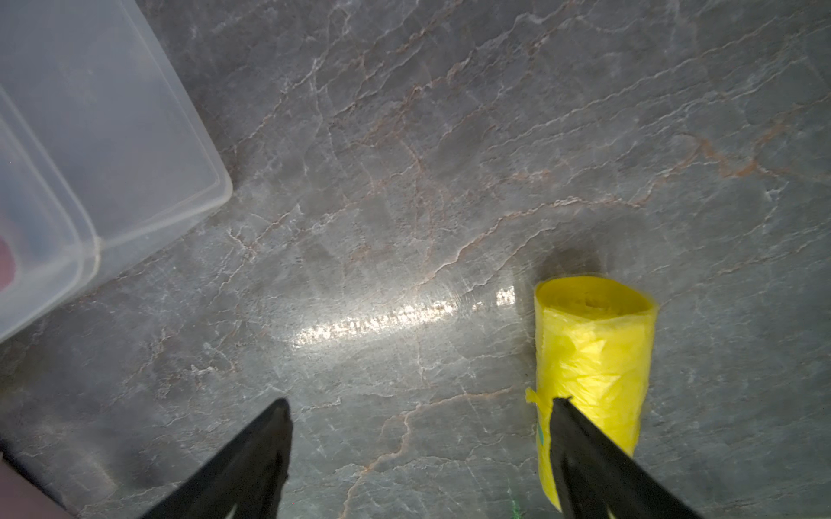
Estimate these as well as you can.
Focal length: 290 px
Operator: on the wrist cam picture how far up or down is the yellow roll from where the fingers aim
[metres]
Robot: A correction of 0.009 meters up.
Operator: How far past the fingertips, in the pointing direction, is the yellow roll? [metres]
Robot: Around 0.038 meters to go.
Operator: For the yellow roll, what's the left/right correction for the gripper? [metres]
Robot: 0.075 meters right, roughly.
